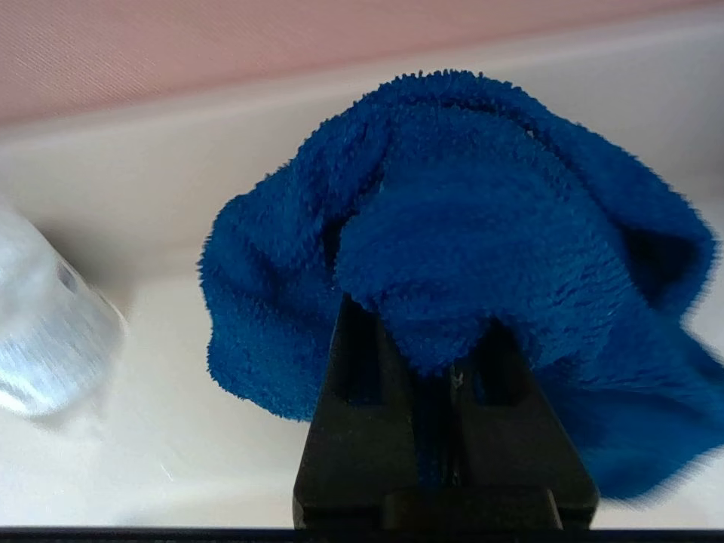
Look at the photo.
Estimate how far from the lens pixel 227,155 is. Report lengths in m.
It's about 0.247 metres away.
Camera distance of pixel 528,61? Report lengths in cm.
The camera is 22.3 centimetres from pixel 528,61.
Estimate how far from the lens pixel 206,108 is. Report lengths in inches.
Somewhere near 9.2 inches.
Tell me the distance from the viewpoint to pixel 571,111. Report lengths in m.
0.237 metres or so.
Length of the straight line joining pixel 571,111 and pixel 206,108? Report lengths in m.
Close to 0.176 metres.
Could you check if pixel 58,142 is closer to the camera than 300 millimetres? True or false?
true
